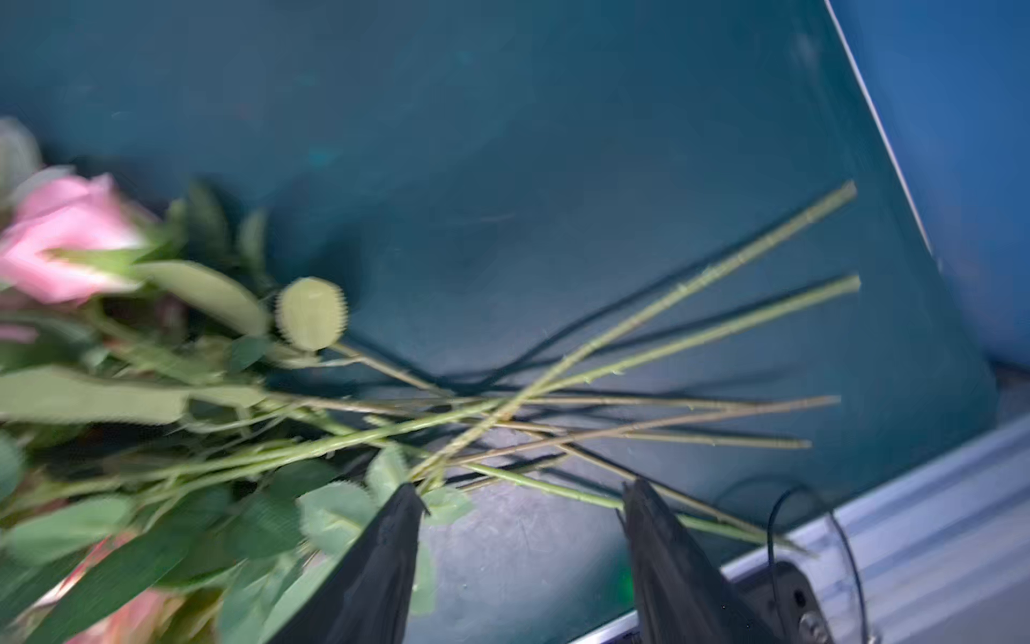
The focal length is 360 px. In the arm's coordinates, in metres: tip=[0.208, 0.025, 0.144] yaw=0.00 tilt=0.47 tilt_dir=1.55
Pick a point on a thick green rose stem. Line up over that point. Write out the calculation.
Thick green rose stem: pixel (842, 195)
Where the gripper would land: (522, 400)
Gap right in the picture ≈ 0.210 m
Gap up in the picture ≈ 0.121 m
Picture right, in the arm's axes = (cos(yaw), sin(yaw)) = (cos(0.00), sin(0.00)) = (1.000, 0.000)
Picture up, in the arm's axes = (-sin(yaw), cos(yaw)) = (0.000, 1.000)
Move = gap right * picture right + gap up * picture up = 0.210 * (1.000, 0.000) + 0.121 * (0.000, 1.000) = (0.210, 0.121) m
New position = tip + move = (0.208, 0.025) + (0.210, 0.121) = (0.418, 0.146) m
Length of the move = sqrt(0.210^2 + 0.121^2) = 0.242 m
Lined up to begin with (within 0.02 m)? 0.242 >= 0.02, so no
